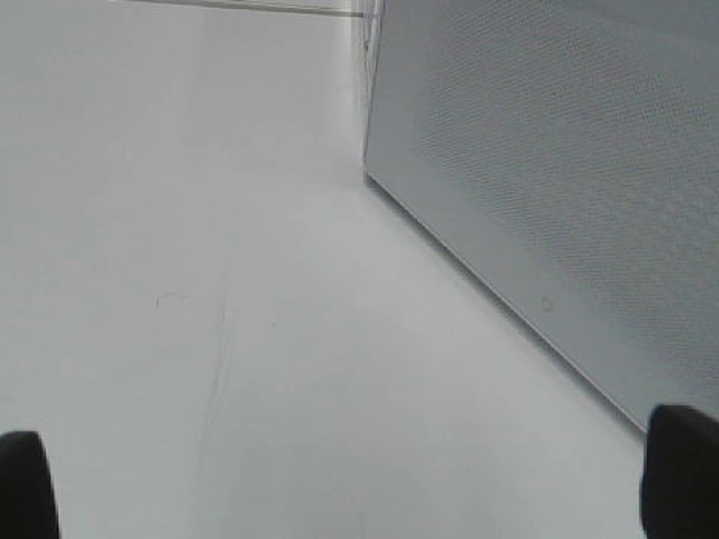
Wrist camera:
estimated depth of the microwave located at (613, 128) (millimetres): 349
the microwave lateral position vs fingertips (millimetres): right: 123
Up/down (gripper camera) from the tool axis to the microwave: up
